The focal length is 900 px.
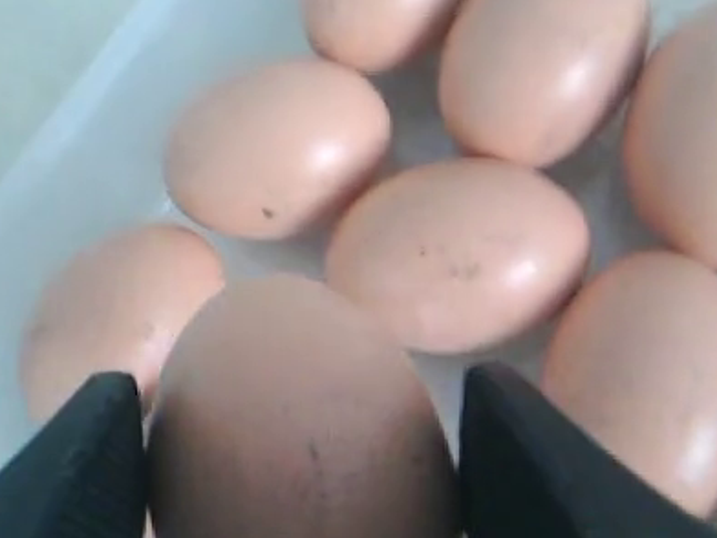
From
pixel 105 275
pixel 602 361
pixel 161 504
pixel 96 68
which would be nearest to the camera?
pixel 161 504

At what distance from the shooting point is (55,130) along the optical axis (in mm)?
261

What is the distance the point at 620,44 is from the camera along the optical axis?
0.189 m

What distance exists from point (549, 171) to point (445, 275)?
2.17 inches

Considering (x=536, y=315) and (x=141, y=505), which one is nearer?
(x=141, y=505)

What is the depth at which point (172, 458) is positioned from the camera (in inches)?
4.21

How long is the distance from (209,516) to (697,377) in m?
0.110

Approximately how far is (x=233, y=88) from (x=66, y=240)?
80 millimetres

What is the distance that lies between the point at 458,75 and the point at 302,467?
112 mm

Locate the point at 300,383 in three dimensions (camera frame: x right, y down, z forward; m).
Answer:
(-0.007, 0.013, 0.103)

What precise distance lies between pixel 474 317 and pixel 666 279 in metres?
0.038

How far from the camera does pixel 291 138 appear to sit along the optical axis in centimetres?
20.1

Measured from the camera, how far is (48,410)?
0.204m

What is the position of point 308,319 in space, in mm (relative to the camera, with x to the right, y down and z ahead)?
(-6, 6, 110)

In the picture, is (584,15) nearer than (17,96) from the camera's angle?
Yes

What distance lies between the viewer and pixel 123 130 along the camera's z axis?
10.10 inches

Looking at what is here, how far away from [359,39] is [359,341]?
0.362ft

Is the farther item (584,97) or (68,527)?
(584,97)

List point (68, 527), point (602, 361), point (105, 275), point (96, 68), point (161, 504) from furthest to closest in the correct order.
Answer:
point (96, 68) → point (105, 275) → point (602, 361) → point (161, 504) → point (68, 527)

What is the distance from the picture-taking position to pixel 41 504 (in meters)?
0.085

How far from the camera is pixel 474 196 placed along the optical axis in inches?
7.52

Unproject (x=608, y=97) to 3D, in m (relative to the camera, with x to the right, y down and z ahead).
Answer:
(0.051, -0.035, 0.188)

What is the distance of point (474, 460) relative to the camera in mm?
114
